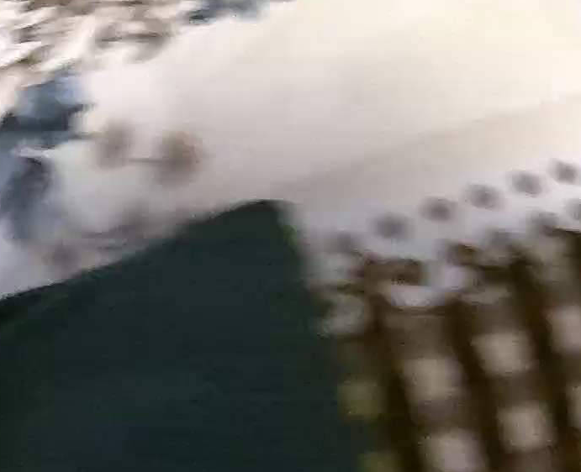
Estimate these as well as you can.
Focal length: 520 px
Along the camera's viewing axis, the spot at (142,141) is 281mm out.
In camera coordinates, the spot at (541,225) has a depth of 225mm.
In camera coordinates, the spot at (27,312) has a depth of 239mm.
The range from the camera to the spot at (417,145) is 249mm.
The scene depth at the spot at (221,240) is 227mm.
The camera sees the spot at (532,59) at a depth of 250mm.
The spot at (90,254) is at a depth of 268mm.
